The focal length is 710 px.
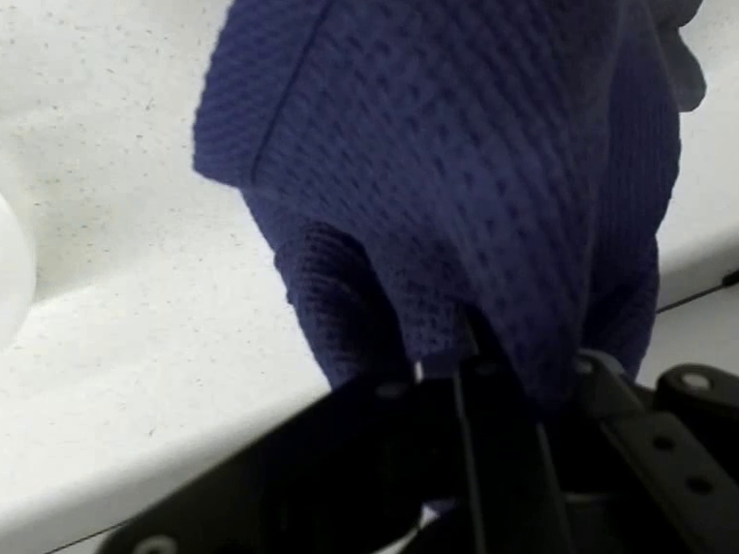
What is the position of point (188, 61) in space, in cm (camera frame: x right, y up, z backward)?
(-10.4, 12.3, -40.5)

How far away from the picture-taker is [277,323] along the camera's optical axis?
56.7 cm

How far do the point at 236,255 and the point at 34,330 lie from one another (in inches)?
6.11

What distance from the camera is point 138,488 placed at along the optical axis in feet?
2.206

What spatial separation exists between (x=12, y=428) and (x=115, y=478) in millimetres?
117

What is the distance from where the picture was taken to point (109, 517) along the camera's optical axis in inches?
27.20

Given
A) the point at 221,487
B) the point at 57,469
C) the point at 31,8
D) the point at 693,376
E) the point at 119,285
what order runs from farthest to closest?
the point at 57,469, the point at 119,285, the point at 31,8, the point at 693,376, the point at 221,487

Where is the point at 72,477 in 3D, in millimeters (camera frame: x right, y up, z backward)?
(-266, -180, -635)

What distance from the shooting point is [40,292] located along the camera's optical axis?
1.604 feet

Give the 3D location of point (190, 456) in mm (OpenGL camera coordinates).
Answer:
(-167, -167, -661)

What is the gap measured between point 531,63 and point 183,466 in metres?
0.625

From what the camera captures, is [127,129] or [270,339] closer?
[127,129]

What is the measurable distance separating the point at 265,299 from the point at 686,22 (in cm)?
35.3

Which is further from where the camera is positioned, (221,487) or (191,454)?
(191,454)

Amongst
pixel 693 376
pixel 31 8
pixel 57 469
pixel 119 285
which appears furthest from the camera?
pixel 57 469

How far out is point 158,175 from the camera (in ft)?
1.471

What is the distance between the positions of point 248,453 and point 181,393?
510 mm

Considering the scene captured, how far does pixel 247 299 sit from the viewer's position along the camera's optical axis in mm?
539

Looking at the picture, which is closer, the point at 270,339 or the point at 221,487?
the point at 221,487

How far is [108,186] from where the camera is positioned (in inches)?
17.52

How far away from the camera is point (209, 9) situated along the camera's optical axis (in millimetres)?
388

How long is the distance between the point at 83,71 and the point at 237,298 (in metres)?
0.202

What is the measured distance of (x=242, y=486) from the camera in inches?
3.87
